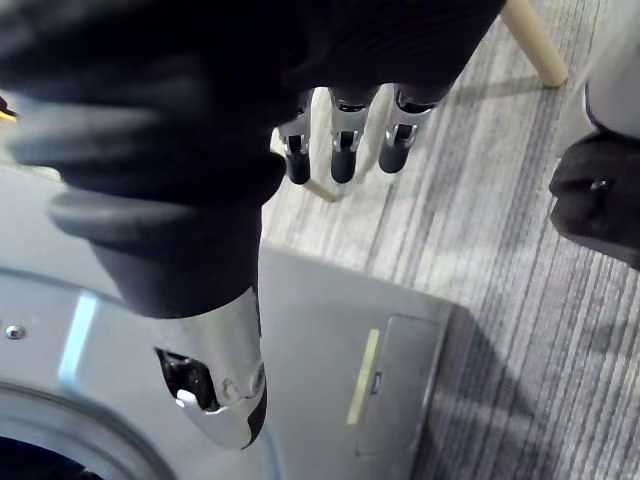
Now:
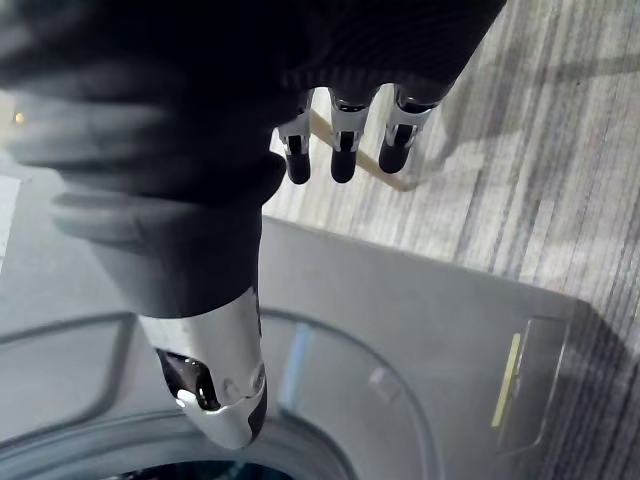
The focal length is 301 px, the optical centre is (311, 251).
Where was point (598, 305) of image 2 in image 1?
[474, 310]
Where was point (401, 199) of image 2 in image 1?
[329, 209]
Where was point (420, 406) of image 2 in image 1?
hidden
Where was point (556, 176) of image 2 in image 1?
[448, 189]
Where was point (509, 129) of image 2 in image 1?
[416, 146]
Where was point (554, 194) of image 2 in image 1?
[446, 206]
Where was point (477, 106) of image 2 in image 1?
hidden
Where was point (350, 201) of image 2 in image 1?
[289, 211]
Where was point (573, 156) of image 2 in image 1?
[463, 171]
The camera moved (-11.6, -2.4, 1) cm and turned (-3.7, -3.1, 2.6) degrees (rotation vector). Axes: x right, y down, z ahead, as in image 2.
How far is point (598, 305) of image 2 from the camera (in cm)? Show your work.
In image 1: (474, 310)
Lens distortion: small
Without the rotation = (474, 310) rotated by (3.7, 3.1, -2.6) degrees = (496, 284)
Parallax in x = 496 − 598 = -102 px
Pixels from centre = 496 − 311 = 185 px
Depth = (focal length × move right − pixels from centre × move ahead) / parallax = (301 × (-11.6) − 185 × 1) / (-102) = (-3491.6 − 185) / (-102) = -3676.6 / (-102) = 36.0 cm
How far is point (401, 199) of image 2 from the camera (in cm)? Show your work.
In image 1: (329, 209)
Lens distortion: small
Without the rotation = (329, 209) rotated by (3.7, 3.1, -2.6) degrees = (343, 188)
Parallax in x = 343 − 401 = -58 px
Pixels from centre = 343 − 311 = 32 px
Depth = (focal length × move right − pixels from centre × move ahead) / parallax = (301 × (-11.6) − 32 × 1) / (-58) = (-3491.6 − 32) / (-58) = -3523.6 / (-58) = 60.8 cm
